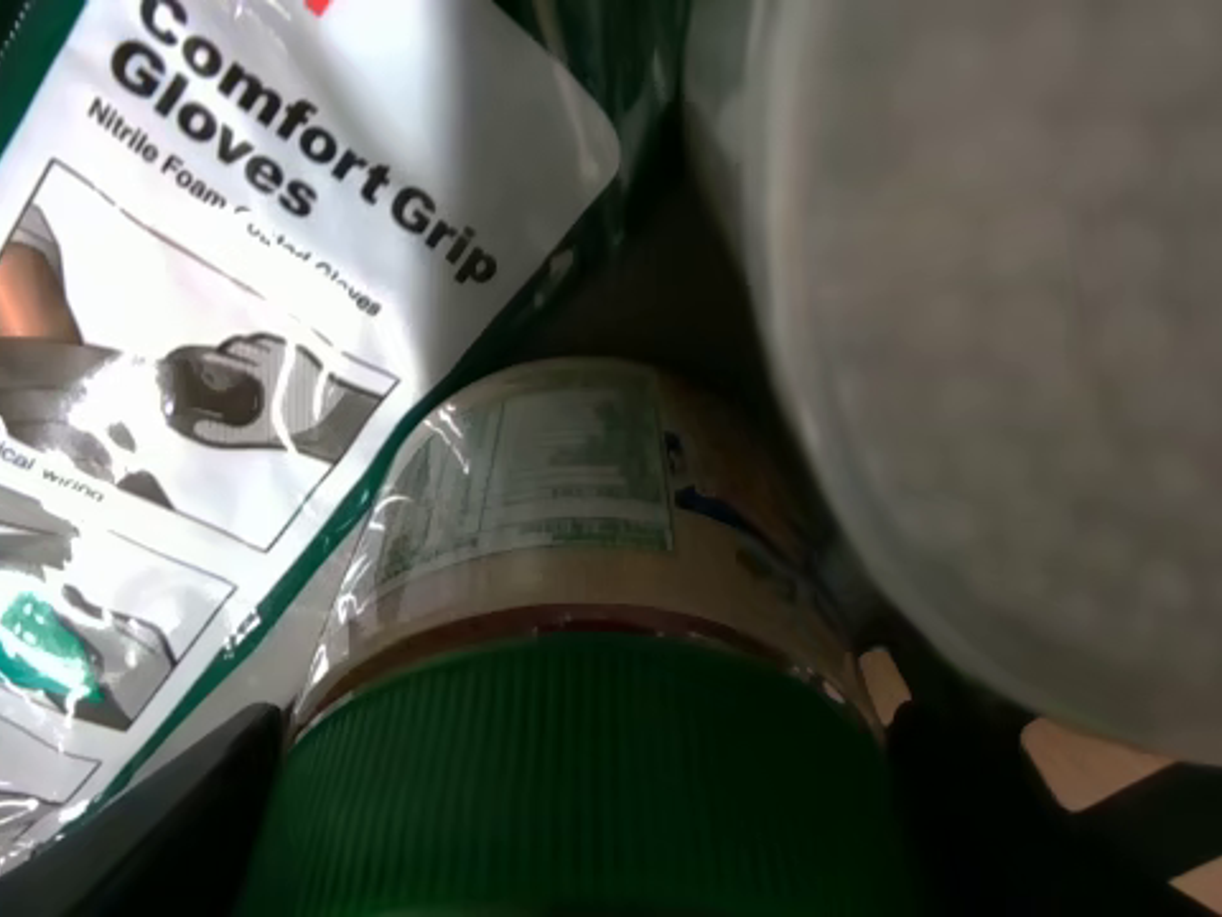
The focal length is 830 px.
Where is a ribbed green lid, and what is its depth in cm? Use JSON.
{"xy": [563, 773], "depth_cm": 5.8}
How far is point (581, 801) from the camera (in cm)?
5.6
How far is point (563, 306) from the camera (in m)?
0.116
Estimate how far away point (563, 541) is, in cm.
7.8
